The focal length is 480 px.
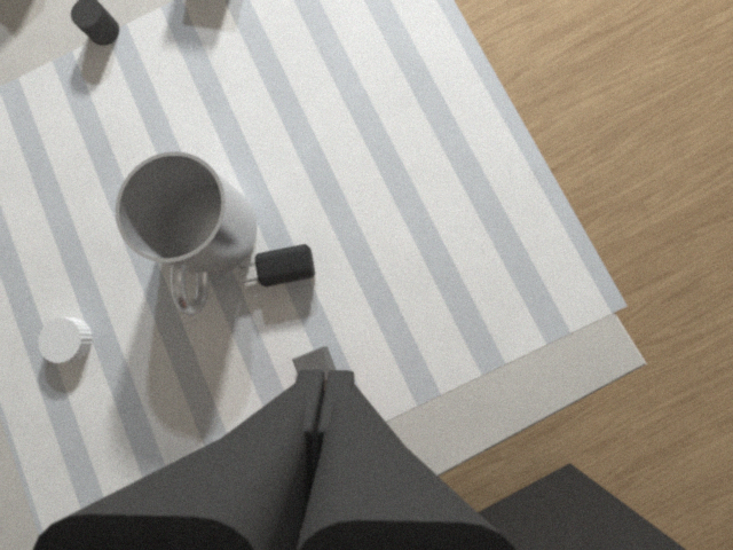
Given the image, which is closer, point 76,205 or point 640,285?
point 76,205

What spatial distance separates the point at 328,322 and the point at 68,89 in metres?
0.333

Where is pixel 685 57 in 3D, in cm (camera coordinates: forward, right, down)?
(103.7, 68.9, -46.9)

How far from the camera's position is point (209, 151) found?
43.4cm

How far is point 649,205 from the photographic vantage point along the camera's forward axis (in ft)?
3.285

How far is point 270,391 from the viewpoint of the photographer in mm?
401

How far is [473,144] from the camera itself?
1.363ft

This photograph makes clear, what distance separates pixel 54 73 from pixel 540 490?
96.4 cm

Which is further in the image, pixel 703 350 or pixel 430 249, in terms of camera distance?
pixel 703 350

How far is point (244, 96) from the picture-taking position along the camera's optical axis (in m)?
0.439

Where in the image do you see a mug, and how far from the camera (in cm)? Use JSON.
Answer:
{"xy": [182, 219], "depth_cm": 42.3}

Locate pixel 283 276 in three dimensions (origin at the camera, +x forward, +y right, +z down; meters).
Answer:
(0.392, -0.068, 0.001)

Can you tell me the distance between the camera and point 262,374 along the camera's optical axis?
1.324ft

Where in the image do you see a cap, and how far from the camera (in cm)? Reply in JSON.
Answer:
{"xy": [64, 340], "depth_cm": 40.6}

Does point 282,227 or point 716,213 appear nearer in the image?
point 282,227

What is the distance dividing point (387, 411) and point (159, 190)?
10.22 inches

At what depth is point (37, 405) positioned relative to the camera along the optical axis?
0.416 metres

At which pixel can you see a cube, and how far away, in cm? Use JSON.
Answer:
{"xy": [315, 361], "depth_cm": 37.5}

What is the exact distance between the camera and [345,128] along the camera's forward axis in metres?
0.427

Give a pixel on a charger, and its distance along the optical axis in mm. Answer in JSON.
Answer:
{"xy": [283, 266], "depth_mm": 392}

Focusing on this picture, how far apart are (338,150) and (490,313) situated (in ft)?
0.631
